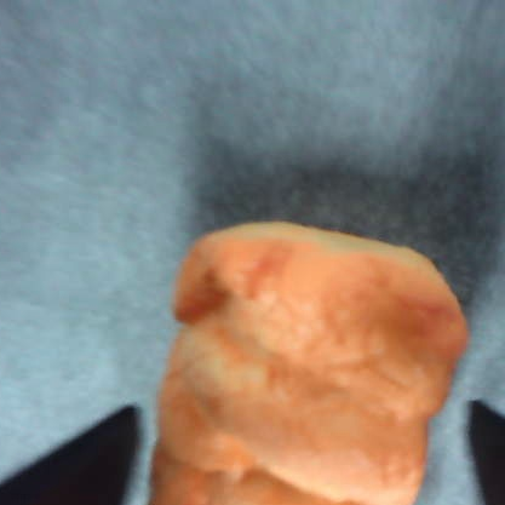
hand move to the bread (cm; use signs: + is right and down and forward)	-0.1, -2.3, -3.2
